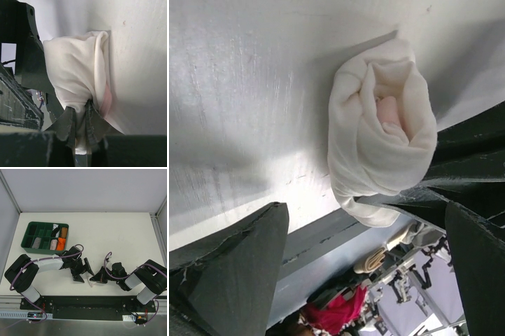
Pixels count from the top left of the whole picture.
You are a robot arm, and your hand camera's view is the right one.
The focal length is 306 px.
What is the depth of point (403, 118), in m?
0.131
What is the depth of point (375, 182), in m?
0.136
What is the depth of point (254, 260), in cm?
10.7
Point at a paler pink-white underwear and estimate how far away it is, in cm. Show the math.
Position in the image: (379, 132)
Endpoints: (329, 131), (437, 134)
Span in the image = sqrt((437 - 329)^2 + (134 - 131)^2) = 108 px
True span ≈ 4.6 cm
Depth = focal length * true span / span in the image = 306 * 4.6 / 108 = 13.0 cm
